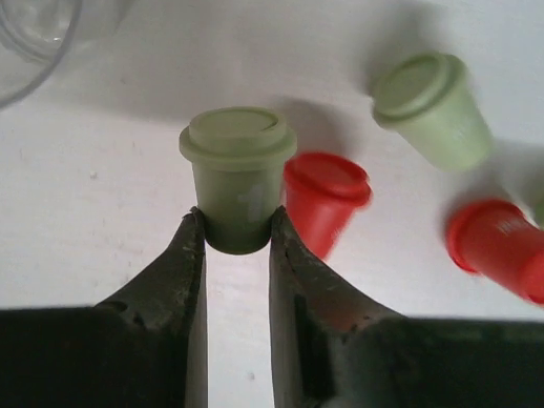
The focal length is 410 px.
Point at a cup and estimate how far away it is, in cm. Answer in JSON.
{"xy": [238, 147], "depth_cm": 11.9}
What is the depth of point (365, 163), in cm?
18.2
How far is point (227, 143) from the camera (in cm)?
11.9
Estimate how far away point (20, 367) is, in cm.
3.8
